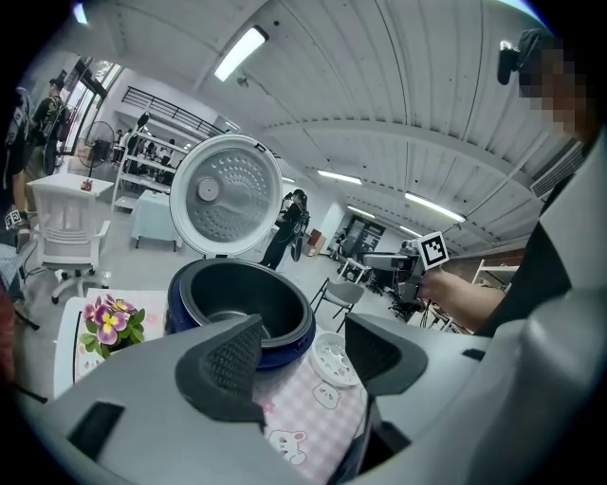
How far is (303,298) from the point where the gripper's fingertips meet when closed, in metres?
0.21

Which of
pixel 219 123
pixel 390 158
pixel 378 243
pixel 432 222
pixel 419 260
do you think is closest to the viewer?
pixel 419 260

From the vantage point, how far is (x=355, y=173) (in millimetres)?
3526

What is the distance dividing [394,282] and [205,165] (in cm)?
46.1

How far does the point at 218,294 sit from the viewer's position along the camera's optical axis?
0.30 m

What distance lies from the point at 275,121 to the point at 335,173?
6.229 feet

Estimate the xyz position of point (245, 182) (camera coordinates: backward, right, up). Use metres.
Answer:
(-0.298, -0.130, 0.144)

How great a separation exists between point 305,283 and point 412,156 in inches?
125.24

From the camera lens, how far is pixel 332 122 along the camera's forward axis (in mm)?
1980

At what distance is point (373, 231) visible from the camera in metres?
4.65

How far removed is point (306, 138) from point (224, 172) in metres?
3.46

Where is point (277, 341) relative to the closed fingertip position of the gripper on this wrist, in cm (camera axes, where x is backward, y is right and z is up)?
(-6.0, -4.1, -7.5)

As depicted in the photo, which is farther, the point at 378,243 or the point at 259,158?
the point at 378,243

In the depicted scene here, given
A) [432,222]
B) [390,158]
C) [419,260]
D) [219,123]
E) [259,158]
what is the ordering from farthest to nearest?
[432,222], [219,123], [390,158], [259,158], [419,260]

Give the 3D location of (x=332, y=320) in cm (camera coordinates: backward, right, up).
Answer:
(-217.5, 49.1, -123.4)

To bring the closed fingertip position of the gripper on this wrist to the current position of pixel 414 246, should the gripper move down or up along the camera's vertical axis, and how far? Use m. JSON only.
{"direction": "up", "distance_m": 0.051}

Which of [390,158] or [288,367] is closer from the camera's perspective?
[288,367]

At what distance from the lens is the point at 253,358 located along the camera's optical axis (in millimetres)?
75

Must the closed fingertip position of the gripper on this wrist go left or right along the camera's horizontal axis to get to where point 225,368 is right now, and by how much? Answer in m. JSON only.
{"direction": "left", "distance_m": 0.044}

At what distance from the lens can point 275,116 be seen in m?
2.47

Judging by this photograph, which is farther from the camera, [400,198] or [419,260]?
[400,198]

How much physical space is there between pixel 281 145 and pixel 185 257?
375.0 centimetres

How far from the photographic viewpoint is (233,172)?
265mm

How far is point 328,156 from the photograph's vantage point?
3284 millimetres

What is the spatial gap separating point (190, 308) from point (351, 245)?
16.760 ft

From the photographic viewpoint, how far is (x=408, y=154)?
1.89m

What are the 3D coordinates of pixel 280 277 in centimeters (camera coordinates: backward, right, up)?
(-35.8, -5.6, -8.0)
